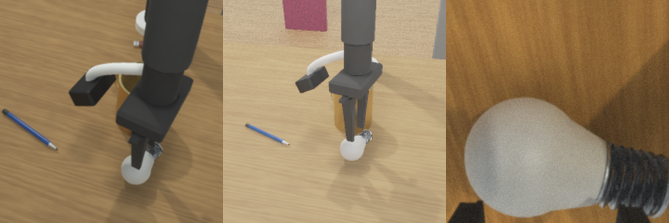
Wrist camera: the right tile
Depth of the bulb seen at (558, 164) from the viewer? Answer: 12 cm.
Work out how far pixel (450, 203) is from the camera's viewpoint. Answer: 18 cm.
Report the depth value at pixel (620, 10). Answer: 13 cm.
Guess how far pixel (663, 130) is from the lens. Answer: 16 cm.
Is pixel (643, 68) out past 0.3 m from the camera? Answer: No.
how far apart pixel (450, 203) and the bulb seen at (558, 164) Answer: 9 cm.
